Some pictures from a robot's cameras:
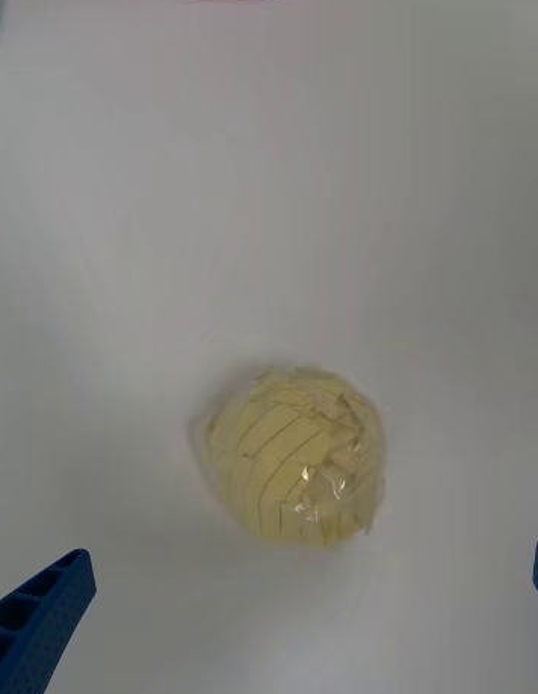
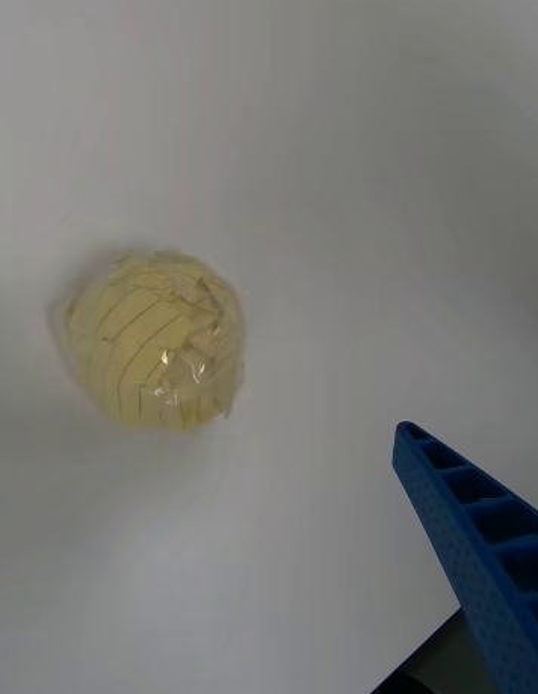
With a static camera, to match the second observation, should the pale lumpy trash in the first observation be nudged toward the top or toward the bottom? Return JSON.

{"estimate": "toward the top"}

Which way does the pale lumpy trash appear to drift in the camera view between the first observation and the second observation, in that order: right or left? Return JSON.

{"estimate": "left"}

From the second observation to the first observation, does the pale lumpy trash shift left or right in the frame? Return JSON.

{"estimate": "right"}

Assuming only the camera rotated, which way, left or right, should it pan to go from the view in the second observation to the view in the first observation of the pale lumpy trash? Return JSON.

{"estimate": "left"}

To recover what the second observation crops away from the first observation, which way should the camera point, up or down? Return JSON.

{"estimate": "up"}

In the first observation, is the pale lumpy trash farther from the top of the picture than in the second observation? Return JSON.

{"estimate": "yes"}

